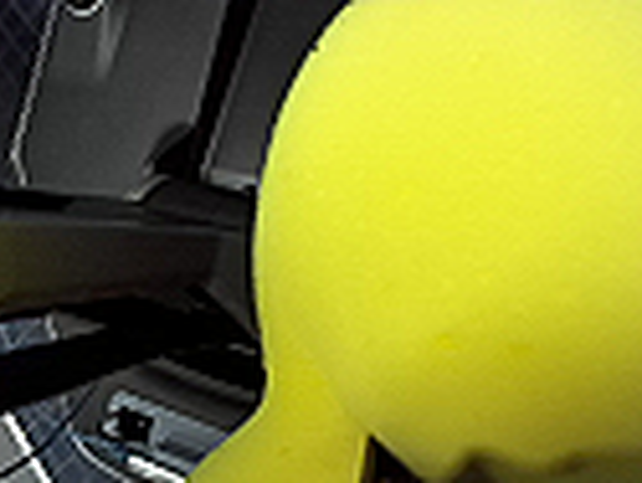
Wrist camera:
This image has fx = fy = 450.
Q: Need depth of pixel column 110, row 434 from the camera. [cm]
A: around 43.6 centimeters
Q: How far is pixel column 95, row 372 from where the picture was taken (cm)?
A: around 19.7 centimeters
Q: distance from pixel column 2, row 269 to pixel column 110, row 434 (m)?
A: around 0.368 meters
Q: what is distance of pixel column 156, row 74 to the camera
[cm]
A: around 47.6 centimeters
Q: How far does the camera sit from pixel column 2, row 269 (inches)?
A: around 5.3 inches
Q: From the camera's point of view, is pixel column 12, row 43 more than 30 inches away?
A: yes
